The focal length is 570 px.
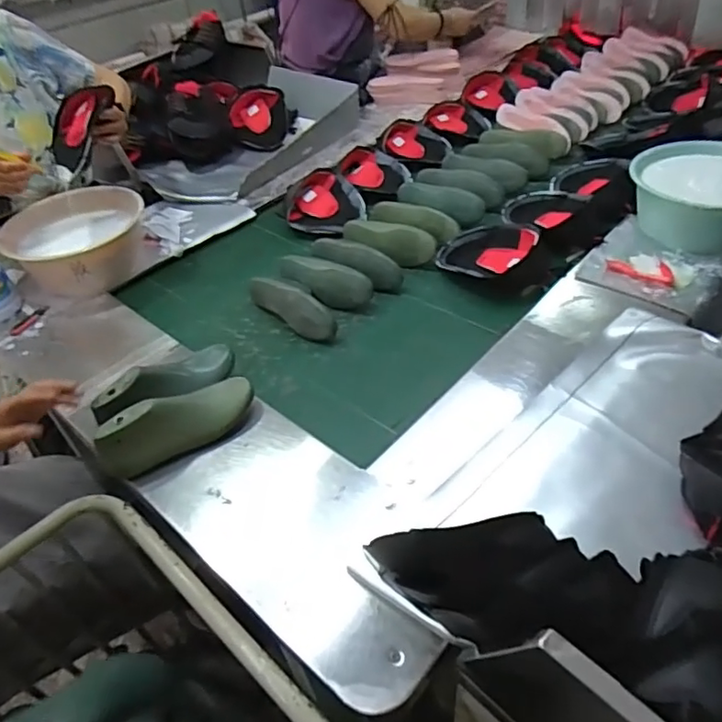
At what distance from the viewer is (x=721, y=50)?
1.999 metres

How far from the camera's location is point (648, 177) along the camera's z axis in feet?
4.050

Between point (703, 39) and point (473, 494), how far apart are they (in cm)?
205.4

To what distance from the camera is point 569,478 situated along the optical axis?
2.662ft

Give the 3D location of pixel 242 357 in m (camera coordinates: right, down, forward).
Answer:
(-0.226, -0.006, 1.082)

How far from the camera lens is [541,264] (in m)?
1.152

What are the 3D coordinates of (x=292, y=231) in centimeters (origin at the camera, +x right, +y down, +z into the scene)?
(-17.1, -32.4, 142.0)

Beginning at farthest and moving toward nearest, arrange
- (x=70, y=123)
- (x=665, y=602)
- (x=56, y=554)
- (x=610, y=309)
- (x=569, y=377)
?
(x=70, y=123), (x=610, y=309), (x=569, y=377), (x=56, y=554), (x=665, y=602)

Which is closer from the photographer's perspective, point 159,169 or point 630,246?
point 630,246

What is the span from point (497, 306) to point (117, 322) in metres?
0.790

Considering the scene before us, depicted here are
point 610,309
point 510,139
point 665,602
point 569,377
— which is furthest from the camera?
point 510,139

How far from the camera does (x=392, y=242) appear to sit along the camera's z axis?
129.0cm

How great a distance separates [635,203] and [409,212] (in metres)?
0.511

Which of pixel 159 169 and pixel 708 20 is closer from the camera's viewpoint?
pixel 159 169

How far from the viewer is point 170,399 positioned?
87.5 cm

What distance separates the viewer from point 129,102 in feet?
4.518

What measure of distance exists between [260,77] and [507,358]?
1.425 meters

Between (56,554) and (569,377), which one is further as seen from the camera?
(569,377)

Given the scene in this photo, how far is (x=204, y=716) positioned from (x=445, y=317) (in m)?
0.835

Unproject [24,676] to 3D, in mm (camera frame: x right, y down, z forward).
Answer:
(-559, 524, 946)

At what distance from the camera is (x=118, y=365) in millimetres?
1073

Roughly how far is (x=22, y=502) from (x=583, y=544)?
0.922m

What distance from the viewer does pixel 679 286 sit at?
1.087 meters
